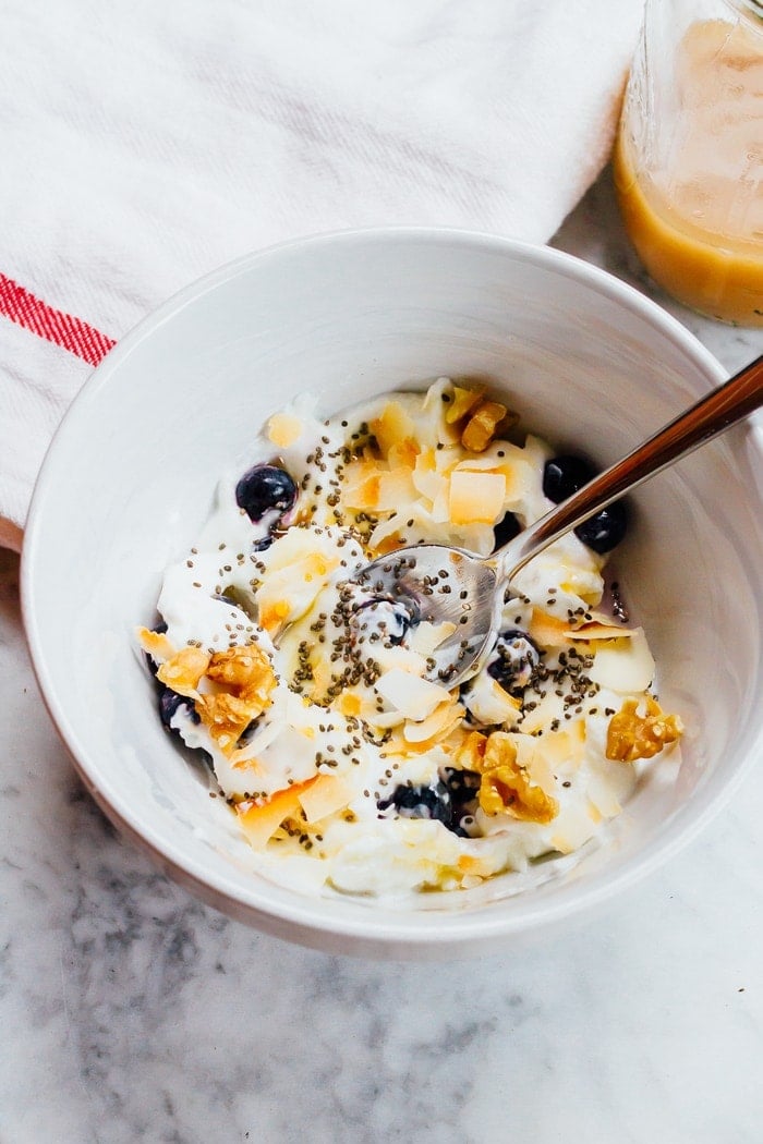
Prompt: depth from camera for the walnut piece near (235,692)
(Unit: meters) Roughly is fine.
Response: about 0.37 m

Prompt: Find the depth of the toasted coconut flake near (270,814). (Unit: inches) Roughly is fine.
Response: about 14 in

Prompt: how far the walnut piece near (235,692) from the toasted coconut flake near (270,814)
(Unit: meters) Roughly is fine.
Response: about 0.03 m

